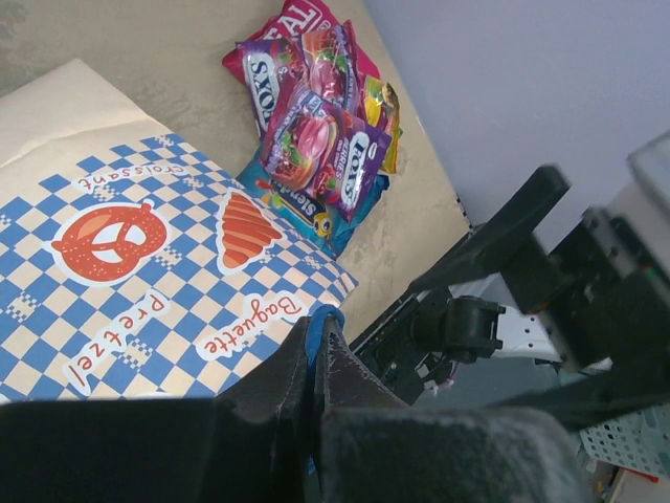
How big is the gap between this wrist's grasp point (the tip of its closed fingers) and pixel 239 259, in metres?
0.127

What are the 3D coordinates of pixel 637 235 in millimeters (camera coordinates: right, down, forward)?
(163, -11, 221)

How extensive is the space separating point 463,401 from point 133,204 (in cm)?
62.7

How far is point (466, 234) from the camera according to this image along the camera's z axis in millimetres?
790

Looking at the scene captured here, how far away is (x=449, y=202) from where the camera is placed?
772mm

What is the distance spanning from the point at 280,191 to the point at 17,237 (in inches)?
11.08

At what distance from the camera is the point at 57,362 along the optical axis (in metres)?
0.217

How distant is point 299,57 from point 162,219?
33.5cm

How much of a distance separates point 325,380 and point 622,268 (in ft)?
0.693

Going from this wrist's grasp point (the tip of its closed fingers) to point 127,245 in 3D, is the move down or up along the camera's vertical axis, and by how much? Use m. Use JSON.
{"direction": "up", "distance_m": 0.031}

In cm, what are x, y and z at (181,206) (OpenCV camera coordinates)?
(-10.6, -3.2, 27.0)

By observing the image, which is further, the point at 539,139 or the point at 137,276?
the point at 539,139

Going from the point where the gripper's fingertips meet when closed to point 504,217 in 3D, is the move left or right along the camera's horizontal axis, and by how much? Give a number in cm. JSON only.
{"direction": "right", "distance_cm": 11.5}

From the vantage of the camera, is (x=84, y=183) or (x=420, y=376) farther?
(x=420, y=376)

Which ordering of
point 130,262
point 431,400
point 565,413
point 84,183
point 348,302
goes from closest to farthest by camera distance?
1. point 565,413
2. point 130,262
3. point 84,183
4. point 348,302
5. point 431,400

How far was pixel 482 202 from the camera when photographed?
0.807m

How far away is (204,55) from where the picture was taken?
1.696 feet

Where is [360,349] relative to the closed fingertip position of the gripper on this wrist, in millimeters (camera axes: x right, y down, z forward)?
(38, 112, 444)

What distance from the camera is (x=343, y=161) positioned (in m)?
0.495

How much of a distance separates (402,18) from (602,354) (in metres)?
0.687

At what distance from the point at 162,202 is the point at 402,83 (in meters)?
0.607

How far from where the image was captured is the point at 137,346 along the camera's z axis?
0.221 meters

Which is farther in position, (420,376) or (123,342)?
(420,376)

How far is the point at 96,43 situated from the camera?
1.455 ft

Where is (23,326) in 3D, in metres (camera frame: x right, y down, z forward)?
(-0.177, 0.040, 0.225)

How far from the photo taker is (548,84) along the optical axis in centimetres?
62.2

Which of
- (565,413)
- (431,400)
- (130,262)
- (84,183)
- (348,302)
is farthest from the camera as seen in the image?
(431,400)
